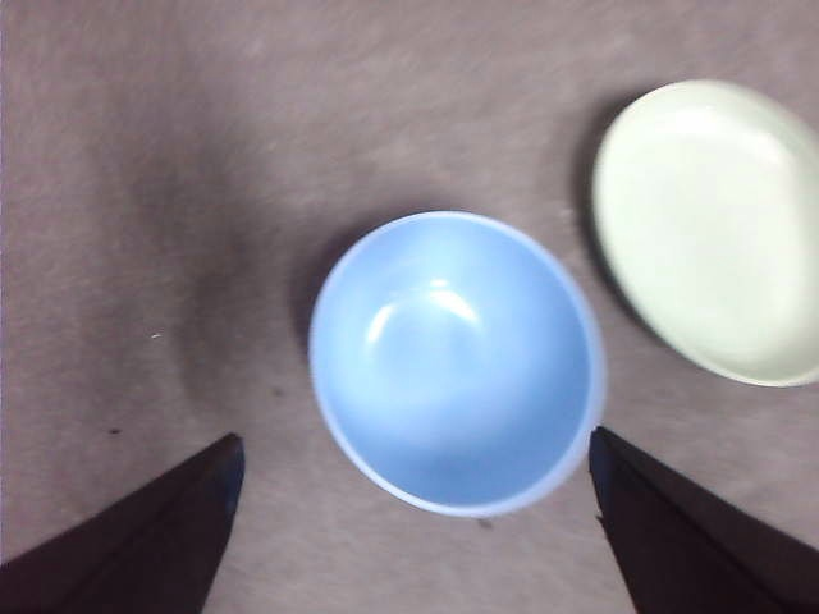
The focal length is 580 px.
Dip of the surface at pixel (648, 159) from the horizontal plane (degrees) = 17
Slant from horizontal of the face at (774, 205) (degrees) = 8
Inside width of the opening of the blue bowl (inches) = 5.1
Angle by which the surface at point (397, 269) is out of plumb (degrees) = 34
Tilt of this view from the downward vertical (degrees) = 20
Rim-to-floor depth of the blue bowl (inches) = 1.8
